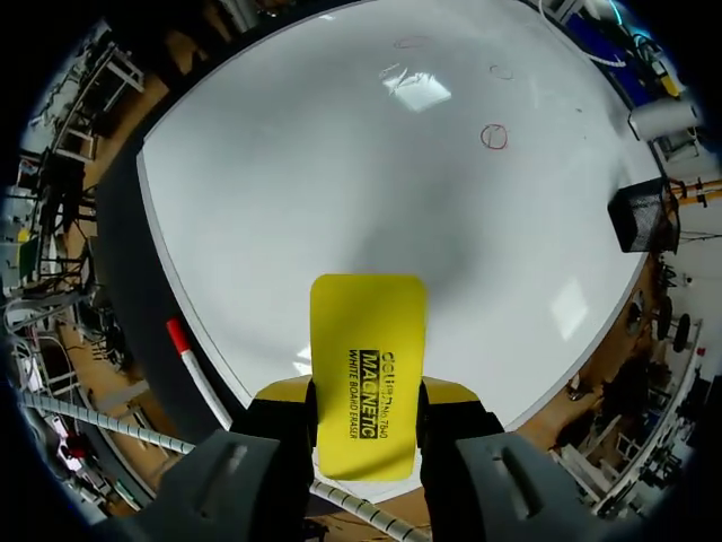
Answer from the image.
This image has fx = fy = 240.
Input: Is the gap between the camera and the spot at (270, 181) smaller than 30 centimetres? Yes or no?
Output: Yes.
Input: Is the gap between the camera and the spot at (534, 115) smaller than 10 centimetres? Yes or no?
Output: No.
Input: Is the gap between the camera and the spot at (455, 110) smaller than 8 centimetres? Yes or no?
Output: No.
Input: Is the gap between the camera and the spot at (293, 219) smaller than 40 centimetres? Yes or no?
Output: Yes.
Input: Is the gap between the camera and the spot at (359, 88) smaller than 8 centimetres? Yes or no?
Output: No.
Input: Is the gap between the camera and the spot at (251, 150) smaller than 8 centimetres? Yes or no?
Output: No.
